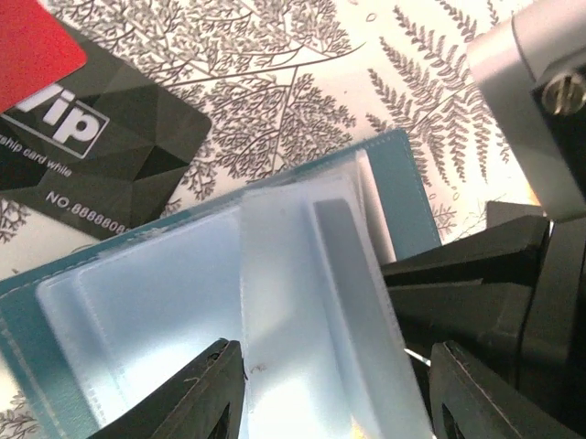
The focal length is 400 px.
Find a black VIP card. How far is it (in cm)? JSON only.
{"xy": [85, 153], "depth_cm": 12.1}
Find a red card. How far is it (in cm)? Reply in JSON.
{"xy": [10, 50], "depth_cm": 11.2}
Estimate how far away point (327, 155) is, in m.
0.17
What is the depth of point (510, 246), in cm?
11.1
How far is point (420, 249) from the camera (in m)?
0.18
